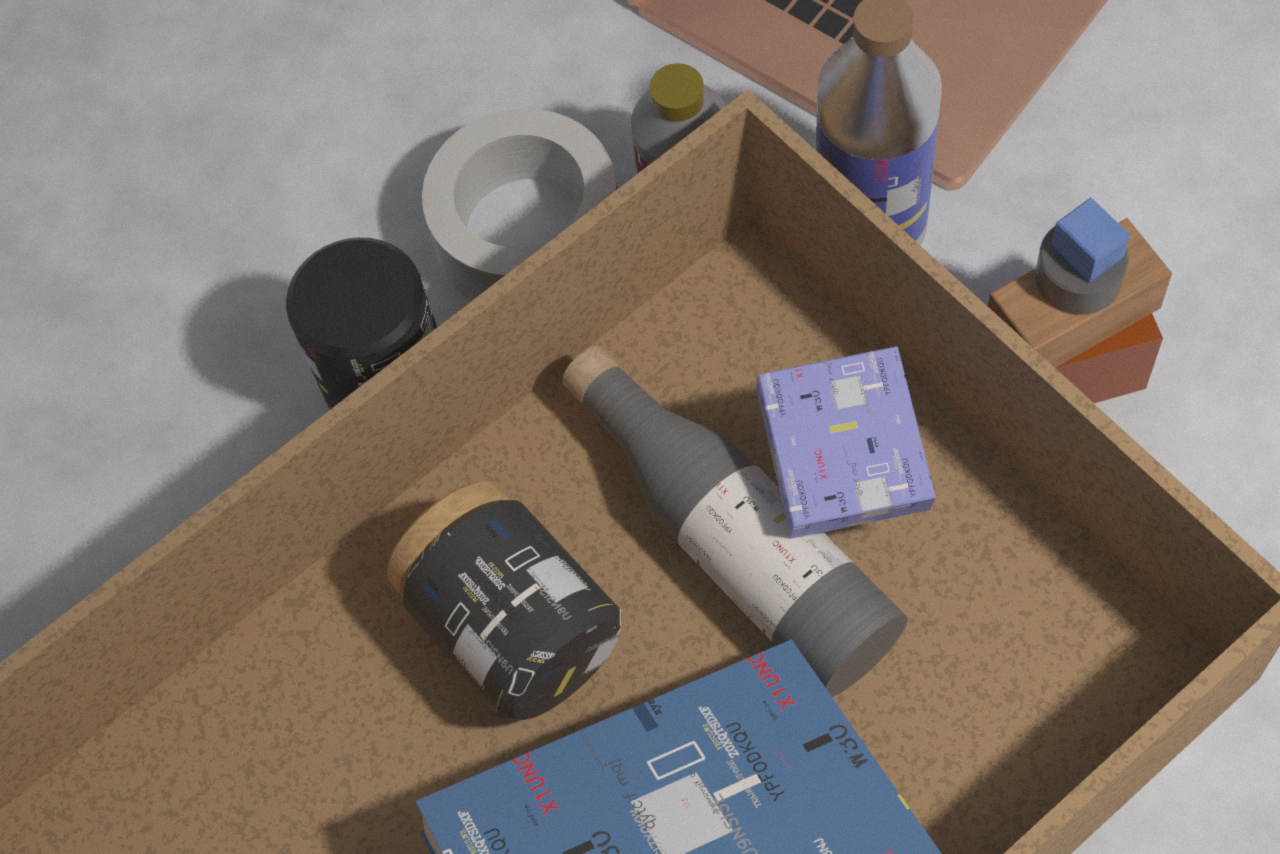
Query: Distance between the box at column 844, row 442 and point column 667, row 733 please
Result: Roughly 175 mm in a straight line.
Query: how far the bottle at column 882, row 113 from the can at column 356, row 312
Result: The distance is about 296 mm.
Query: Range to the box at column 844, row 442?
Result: It's roughly 1079 mm from the lens.
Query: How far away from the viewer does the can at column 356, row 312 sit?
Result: Somewhere near 1115 mm.
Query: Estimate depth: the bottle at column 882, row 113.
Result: Maybe 1094 mm.
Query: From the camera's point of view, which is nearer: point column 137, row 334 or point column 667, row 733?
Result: Point column 667, row 733 sits closer.
